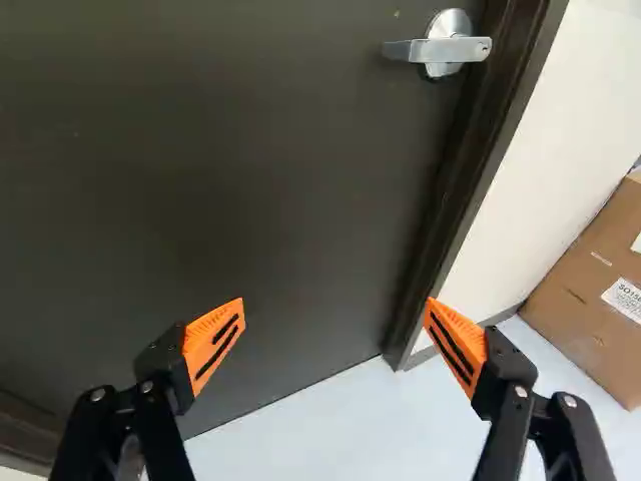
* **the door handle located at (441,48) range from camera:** 28.5 cm.
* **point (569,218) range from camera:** 75.6 cm.
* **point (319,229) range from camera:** 47.4 cm.
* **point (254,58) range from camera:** 27.6 cm.
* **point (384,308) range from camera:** 76.6 cm.
